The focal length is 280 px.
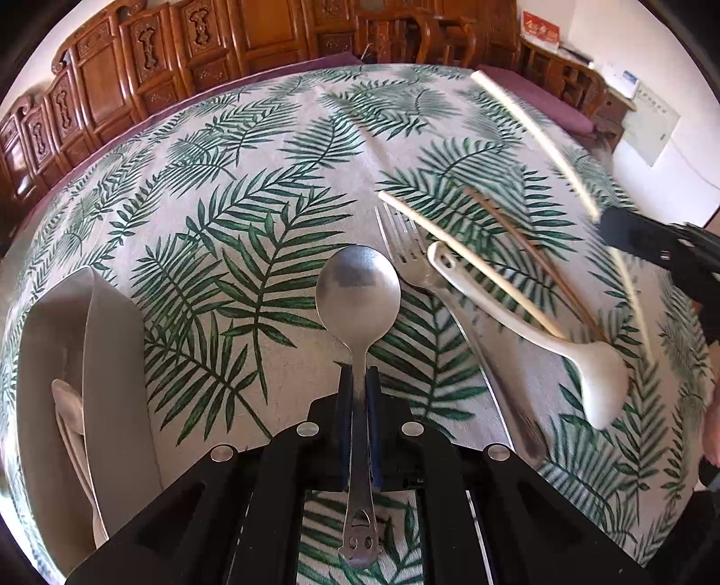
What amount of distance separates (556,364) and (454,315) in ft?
0.24

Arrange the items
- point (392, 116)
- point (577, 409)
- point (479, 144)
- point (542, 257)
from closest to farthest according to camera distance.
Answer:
point (577, 409), point (542, 257), point (479, 144), point (392, 116)

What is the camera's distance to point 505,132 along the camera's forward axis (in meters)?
0.25

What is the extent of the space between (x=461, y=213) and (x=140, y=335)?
23.8 centimetres

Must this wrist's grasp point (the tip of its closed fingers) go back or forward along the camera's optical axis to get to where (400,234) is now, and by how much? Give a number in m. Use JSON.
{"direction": "forward", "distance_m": 0.043}

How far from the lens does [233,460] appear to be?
0.208 ft

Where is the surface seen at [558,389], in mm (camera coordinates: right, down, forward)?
(117, 49, 127)

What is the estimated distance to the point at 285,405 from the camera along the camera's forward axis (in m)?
0.13

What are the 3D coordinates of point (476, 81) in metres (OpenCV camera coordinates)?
(0.217, -0.419, 0.353)

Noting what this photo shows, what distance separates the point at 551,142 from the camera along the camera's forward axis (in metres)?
0.26

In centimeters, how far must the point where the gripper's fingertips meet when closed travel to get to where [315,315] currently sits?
4.3

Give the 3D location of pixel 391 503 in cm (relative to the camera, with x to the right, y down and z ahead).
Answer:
(1.5, 9.3, 10.6)

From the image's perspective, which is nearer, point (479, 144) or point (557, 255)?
point (557, 255)

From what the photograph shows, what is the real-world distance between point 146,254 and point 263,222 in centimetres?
10.7

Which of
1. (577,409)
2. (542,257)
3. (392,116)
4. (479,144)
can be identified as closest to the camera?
(577,409)

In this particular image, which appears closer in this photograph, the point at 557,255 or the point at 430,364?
the point at 430,364

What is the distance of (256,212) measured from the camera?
0.609ft

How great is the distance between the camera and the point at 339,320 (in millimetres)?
143

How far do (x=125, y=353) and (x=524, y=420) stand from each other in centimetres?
22.8

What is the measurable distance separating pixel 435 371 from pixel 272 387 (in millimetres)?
84

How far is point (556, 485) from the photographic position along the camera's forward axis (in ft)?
0.33

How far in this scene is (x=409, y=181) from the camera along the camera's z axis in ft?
0.65

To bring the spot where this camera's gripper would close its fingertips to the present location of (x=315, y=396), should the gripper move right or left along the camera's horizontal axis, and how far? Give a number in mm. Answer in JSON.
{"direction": "left", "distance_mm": 22}

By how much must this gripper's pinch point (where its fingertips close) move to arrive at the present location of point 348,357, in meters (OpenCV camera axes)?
(-0.005, -0.009, 0.009)

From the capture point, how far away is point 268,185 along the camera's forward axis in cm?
19.9

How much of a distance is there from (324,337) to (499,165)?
0.23 metres
